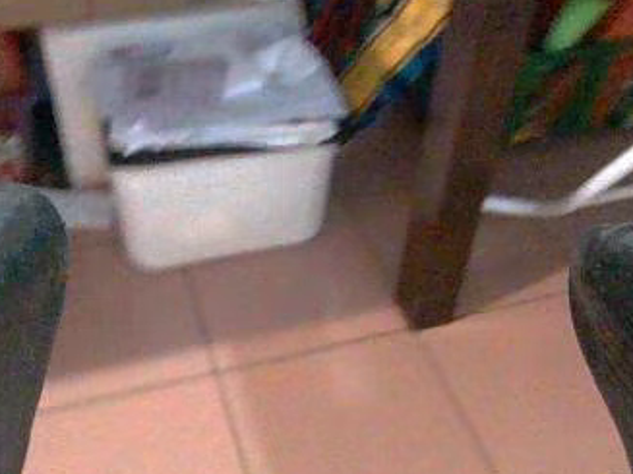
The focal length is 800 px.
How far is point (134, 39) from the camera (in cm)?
107.7
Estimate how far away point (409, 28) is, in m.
1.04
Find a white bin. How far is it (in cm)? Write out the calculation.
Position in the image: (260, 200)
Edge pixels: (121, 220), (325, 197)
Span in pixels = √((325 − 121)² + (220 − 197)²) = 205 px
Physical span ≈ 27.7 cm
Distance = focal length × physical span ÷ span in pixels = 800 × 27.7 ÷ 205 = 108.1 cm
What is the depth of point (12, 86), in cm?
113.0
